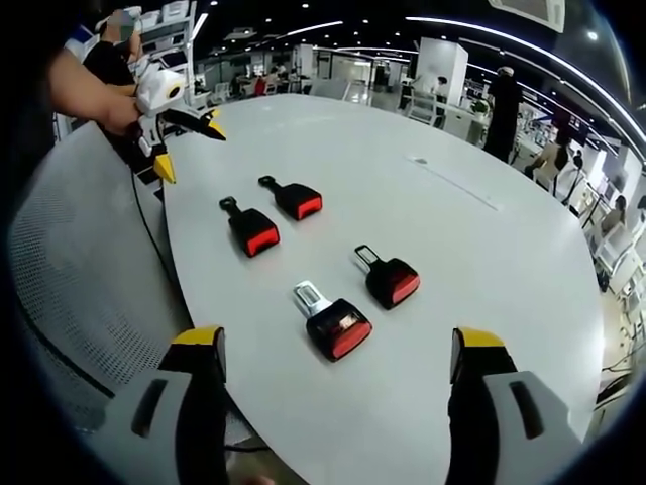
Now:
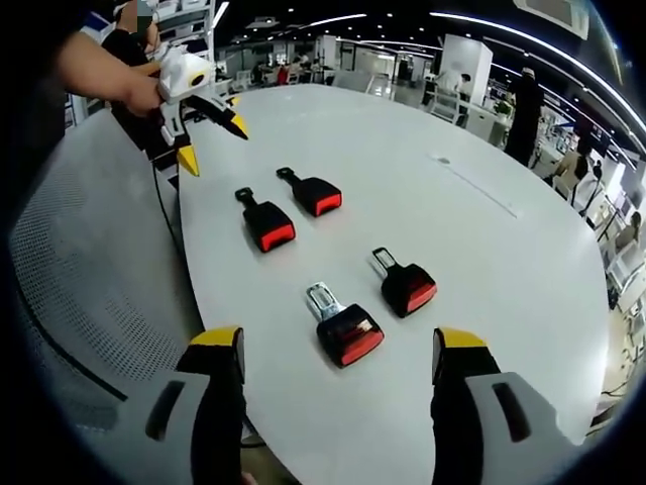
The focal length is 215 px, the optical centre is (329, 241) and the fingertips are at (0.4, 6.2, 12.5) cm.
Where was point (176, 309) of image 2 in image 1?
[168, 319]
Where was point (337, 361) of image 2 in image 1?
[329, 354]
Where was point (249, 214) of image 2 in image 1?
[234, 221]
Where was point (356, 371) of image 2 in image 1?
[347, 363]
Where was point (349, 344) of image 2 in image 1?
[338, 337]
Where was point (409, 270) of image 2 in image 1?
[391, 264]
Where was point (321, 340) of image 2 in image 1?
[311, 335]
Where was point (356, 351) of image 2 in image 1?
[346, 343]
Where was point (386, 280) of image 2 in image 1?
[369, 275]
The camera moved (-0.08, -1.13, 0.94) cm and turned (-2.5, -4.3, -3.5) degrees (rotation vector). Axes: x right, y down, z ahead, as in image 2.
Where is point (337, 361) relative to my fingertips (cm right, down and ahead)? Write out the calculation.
Same point in image 1: (329, 354)
Lens distortion: too large to triangulate
Depth by eye ≈ 17.1 cm
Right of the camera ≈ 0.7 cm
Down from the camera ≈ 10.7 cm
From the fingertips = (right, down, depth) − fingertips = (0.7, 10.7, 17.1) − (0.4, 6.2, 12.5) = (0.3, 4.5, 4.6) cm
Between the fingers? no
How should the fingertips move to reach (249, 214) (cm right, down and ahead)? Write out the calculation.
Same point in image 1: (234, 221)
Lens distortion: small
Without the rotation = (234, 221) rotated by (2.5, 4.3, 3.5) degrees = (254, 207)
Parallax in y = 207 − 214 = -7 px, too small to triangulate
Depth by eye ≈ 27.3 cm
Right of the camera ≈ -10.7 cm
Down from the camera ≈ -3.6 cm
From the fingertips = (right, down, depth) − fingertips = (-10.7, -3.6, 27.3) − (0.4, 6.2, 12.5) = (-11.1, -9.8, 14.8) cm
Between the fingers? no
